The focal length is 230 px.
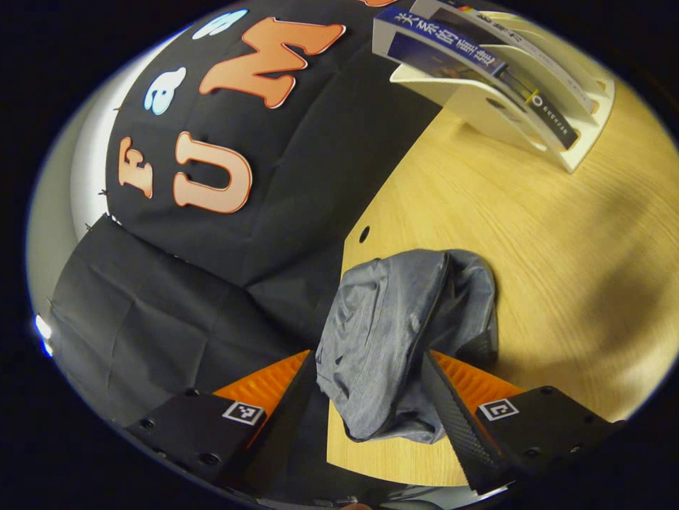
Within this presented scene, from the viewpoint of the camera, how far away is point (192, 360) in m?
0.669

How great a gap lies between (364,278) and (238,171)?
56.0 cm

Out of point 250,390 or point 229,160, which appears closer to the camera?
point 250,390

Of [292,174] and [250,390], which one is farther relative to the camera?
[292,174]

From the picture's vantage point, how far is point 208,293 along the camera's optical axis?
890 mm

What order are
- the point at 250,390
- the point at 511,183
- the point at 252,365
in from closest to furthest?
the point at 250,390 → the point at 511,183 → the point at 252,365

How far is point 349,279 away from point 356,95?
561 mm

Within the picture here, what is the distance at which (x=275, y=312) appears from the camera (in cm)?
96.3

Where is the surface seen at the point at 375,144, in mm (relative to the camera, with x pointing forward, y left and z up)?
(595, -98, 376)

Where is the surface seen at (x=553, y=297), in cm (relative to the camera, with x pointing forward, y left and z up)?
(12.7, -18.3, -4.0)

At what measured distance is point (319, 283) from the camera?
39.30 inches

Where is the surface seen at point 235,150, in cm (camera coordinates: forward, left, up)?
(57.9, 32.9, 36.4)

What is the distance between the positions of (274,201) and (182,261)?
0.625 metres

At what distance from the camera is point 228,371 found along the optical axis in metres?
0.699

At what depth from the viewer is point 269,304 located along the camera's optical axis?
0.972 metres

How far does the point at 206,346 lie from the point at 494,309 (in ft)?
3.141

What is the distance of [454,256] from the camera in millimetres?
223

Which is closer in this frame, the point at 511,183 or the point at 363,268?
the point at 511,183

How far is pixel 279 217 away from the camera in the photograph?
2.532 feet

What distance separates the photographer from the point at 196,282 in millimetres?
893

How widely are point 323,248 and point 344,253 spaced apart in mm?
125

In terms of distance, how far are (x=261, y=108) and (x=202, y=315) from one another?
2.929 ft

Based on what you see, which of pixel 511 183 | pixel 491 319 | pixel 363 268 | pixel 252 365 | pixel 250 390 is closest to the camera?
pixel 250 390
